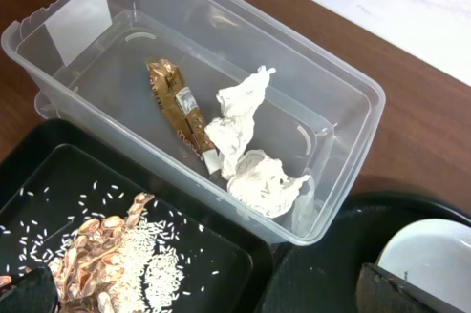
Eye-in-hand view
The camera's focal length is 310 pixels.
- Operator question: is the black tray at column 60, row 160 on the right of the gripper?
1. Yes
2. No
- 2
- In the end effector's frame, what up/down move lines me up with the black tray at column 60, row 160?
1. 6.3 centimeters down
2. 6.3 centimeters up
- 1
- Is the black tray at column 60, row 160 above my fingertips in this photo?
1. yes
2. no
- 1
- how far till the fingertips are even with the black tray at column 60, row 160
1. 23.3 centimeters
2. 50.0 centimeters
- 1
